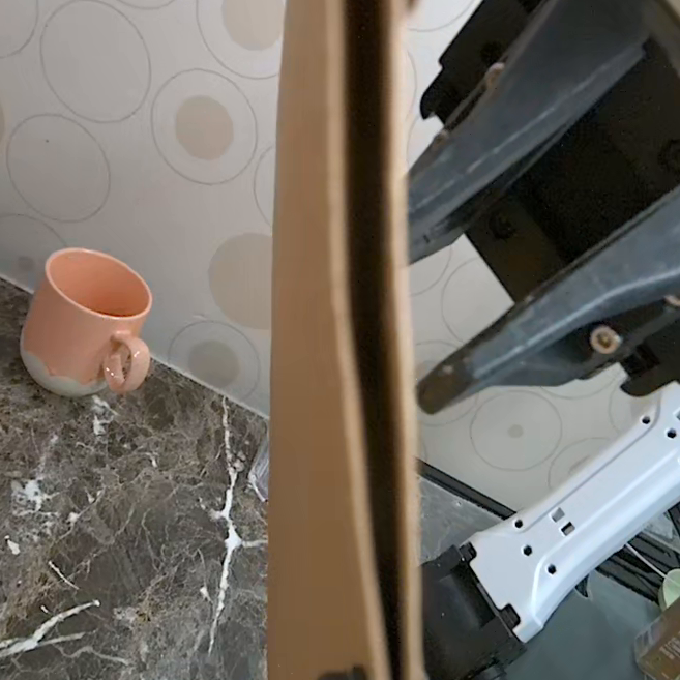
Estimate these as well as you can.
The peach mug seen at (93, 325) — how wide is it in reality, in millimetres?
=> 105 millimetres.
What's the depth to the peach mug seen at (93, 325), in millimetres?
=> 560 millimetres.
